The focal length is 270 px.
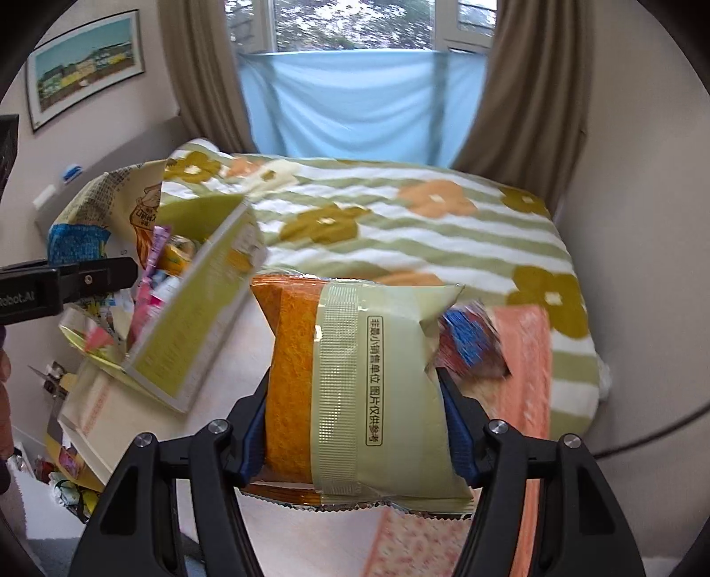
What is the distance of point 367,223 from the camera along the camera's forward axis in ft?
2.706

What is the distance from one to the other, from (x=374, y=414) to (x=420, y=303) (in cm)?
4.5

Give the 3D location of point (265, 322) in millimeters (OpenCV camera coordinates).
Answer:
(-127, 28, 374)

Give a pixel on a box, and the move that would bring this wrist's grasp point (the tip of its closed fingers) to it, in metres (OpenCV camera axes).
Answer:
(195, 320), offset (-0.187, -0.016, 0.152)

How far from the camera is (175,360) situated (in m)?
0.253

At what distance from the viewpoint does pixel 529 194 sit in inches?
37.87

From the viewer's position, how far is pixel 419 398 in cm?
8.4

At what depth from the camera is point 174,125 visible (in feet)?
3.583

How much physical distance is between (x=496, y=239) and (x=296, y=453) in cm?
86.1

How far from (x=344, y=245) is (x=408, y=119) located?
0.933 metres

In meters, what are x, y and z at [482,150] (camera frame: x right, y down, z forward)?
(0.588, -0.705, 1.016)

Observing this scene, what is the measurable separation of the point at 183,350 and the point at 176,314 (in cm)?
4.5

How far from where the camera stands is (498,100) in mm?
769

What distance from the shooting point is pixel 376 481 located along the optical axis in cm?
7.4

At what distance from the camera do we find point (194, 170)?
104.4cm

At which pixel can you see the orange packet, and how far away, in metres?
(355, 382), 0.084 metres

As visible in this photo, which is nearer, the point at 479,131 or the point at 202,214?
the point at 202,214

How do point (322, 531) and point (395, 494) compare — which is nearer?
point (395, 494)

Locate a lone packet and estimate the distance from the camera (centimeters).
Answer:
[471, 351], 25.3 centimeters

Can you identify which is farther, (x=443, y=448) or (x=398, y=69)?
(x=398, y=69)
